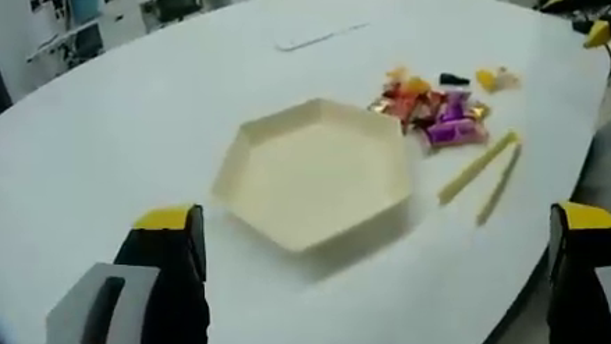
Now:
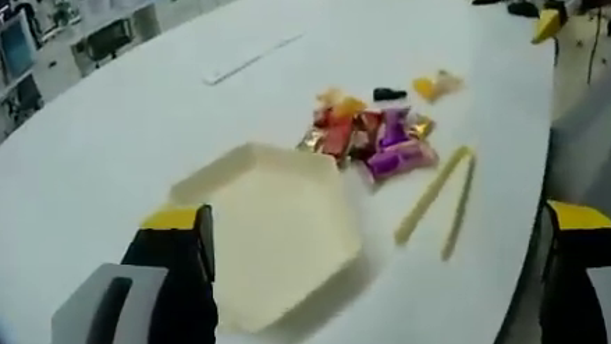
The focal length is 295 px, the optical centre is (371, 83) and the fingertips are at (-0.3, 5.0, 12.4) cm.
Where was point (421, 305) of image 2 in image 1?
[450, 260]
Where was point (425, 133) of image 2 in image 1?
[481, 115]
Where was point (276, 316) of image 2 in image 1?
[310, 242]
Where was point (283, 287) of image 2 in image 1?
[324, 220]
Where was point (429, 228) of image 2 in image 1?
[471, 195]
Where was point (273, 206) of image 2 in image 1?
[333, 155]
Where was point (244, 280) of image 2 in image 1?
[289, 211]
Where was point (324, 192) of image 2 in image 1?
[382, 148]
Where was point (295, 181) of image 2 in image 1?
[356, 136]
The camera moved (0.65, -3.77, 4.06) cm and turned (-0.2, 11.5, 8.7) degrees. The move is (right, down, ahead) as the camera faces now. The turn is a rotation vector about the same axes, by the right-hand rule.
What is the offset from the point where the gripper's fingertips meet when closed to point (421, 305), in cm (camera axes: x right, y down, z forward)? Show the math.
Match in image 1: (450, 260)
Lens distortion: too large to triangulate
Depth by eye ≈ 19.0 cm
Right of the camera ≈ 4.1 cm
Down from the camera ≈ 18.4 cm
From the fingertips = (right, down, depth) − fingertips = (4.1, 18.4, 19.0) − (-0.3, 5.0, 12.4) = (4.4, 13.4, 6.6) cm
Between the fingers? no
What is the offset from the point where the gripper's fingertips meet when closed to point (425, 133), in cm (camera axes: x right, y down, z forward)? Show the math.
Match in image 1: (481, 115)
Lens distortion: small
With the camera's turn undone = (481, 115) rotated by (0.2, -11.5, -8.7) degrees = (421, 101)
Parallax in y = 101 − 133 = -32 px
Pixels from centre = 101 − 83 = 18 px
Depth = (focal length × move down − pixels from centre × move ahead) / parallax = (295 × (-3.77) − 18 × 4.06) / (-32) = (-1112.15 − 73.08) / (-32) = -1185.23 / (-32) = 37.0 cm
Right of the camera ≈ 6.9 cm
Down from the camera ≈ 6.3 cm
From the fingertips = (right, down, depth) − fingertips = (6.9, 6.3, 37.0) − (-0.3, 5.0, 12.4) = (7.2, 1.3, 24.6) cm
Between the fingers? no
